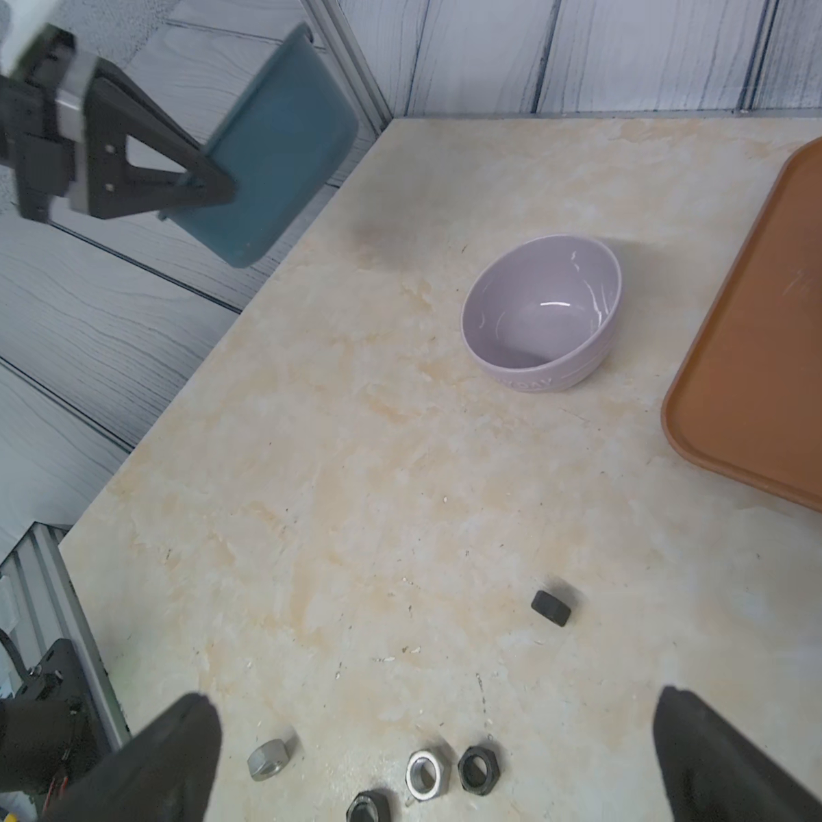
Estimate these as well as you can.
the black nut at (477, 768) horizontal offset from tool tip = 2.1 cm to the right
gripper-frame vertical shift to the black nut at (477, 768) = 19.3 cm down
TCP approach distance the lilac bowl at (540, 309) = 30.8 cm
left-right and up-down from the tool axis to the silver nut at (266, 760) = 11.8 cm to the left, 23.2 cm down
forward reach from the fingertips to the black nut at (477, 768) = 9.8 cm
the silver nut at (266, 760) distance along gripper axis = 12.4 cm
